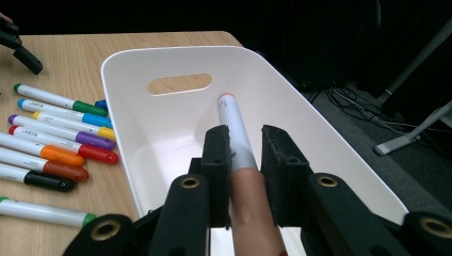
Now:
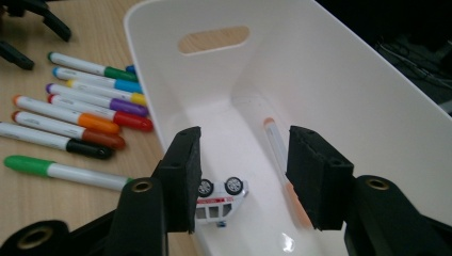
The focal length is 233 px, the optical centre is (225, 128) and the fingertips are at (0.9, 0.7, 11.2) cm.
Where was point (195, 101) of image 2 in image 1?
[161, 137]
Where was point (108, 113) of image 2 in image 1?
[73, 146]
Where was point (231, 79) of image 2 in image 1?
[195, 118]
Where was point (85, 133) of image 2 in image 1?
[47, 165]
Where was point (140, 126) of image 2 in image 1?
[105, 159]
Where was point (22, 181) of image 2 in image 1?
out of view
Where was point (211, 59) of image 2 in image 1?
[177, 100]
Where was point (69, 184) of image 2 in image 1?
[23, 221]
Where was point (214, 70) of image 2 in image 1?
[180, 110]
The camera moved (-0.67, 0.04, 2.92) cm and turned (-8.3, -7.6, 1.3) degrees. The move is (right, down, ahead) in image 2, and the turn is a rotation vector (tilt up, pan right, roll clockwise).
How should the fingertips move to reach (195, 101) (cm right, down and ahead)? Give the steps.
Match in image 1: (161, 137)
Lens distortion: small
Corrected for the turn = (161, 137) rotated by (8.3, 7.6, -1.3) degrees = (193, 104)
Disparity in y = 104 - 101 = 3 px, too small to triangulate
Depth by eye ≈ 30.4 cm
Right of the camera = (x - centre x) · depth / focal length = (195 - 225) · 30.4 / 233 = -3.9 cm
Down from the camera = (y - centre y) · depth / focal length = (101 - 128) · 30.4 / 233 = -3.5 cm
Offset = (right, down, depth) - fingertips = (-3.9, -3.5, 30.4) - (0.9, 0.7, 11.2) = (-4.8, -4.2, 19.2) cm
Between the fingers? no
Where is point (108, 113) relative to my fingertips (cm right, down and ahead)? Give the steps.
Match in image 1: (73, 146)
Lens distortion: small
Corrected for the turn = (73, 146) rotated by (8.3, 7.6, -1.3) degrees = (114, 115)
Disparity in x = 114 - 108 = 6 px, too small to triangulate
Depth by eye ≈ 27.9 cm
Right of the camera ≈ -14.2 cm
Down from the camera ≈ -1.7 cm
Offset = (right, down, depth) - fingertips = (-14.2, -1.7, 27.9) - (0.9, 0.7, 11.2) = (-15.1, -2.4, 16.7) cm
Between the fingers? no
